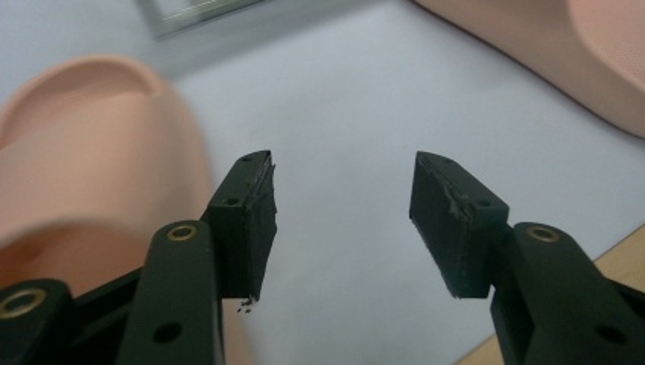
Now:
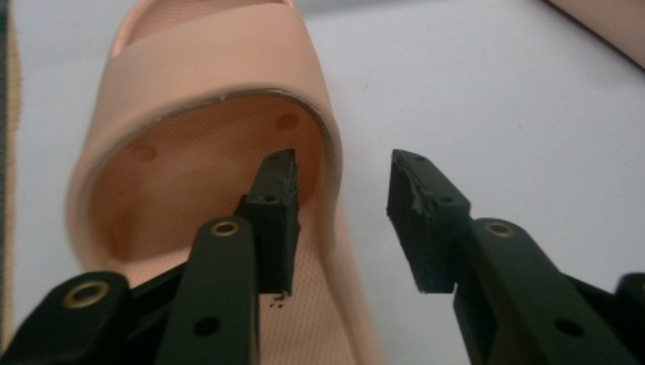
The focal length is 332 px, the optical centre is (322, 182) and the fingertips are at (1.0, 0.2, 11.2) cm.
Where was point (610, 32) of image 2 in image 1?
[483, 32]
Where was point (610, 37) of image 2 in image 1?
[484, 36]
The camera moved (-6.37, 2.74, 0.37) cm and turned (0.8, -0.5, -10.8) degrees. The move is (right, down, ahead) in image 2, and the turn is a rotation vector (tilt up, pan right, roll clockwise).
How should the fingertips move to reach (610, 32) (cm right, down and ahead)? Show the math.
In image 1: (483, 32)
Lens distortion: small
Without the rotation = (483, 32) rotated by (-0.8, 0.5, 10.8) degrees = (511, 70)
Disparity in x = 511 - 610 = -99 px
Pixels from centre = 511 - 322 = 189 px
Depth = (focal length * move right - pixels from centre * move ahead) / disparity = (332 * (-6.37) - 189 * 0.37) / (-99) = (-2114.84 - 69.93) / (-99) = -2184.77 / (-99) = 22.1 cm
Right of the camera ~ 19.4 cm
Down from the camera ~ -10.1 cm
Offset = (right, down, depth) - fingertips = (19.4, -10.1, 22.1) - (1.0, 0.2, 11.2) = (18.4, -10.3, 10.9) cm
Is that point where the fingertips would close? no
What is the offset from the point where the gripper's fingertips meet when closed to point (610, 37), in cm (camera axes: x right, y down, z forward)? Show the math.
In image 1: (484, 36)
Lens distortion: small
Without the rotation = (484, 36) rotated by (-0.8, 0.5, 10.8) degrees = (511, 74)
Disparity in x = 511 - 610 = -99 px
Pixels from centre = 511 - 322 = 189 px
Depth = (focal length * move right - pixels from centre * move ahead) / disparity = (332 * (-6.37) - 189 * 0.37) / (-99) = (-2114.84 - 69.93) / (-99) = -2184.77 / (-99) = 22.1 cm
Right of the camera ~ 19.4 cm
Down from the camera ~ -9.8 cm
Offset = (right, down, depth) - fingertips = (19.4, -9.8, 22.1) - (1.0, 0.2, 11.2) = (18.4, -10.0, 10.9) cm
Is that point where the fingertips would close? no
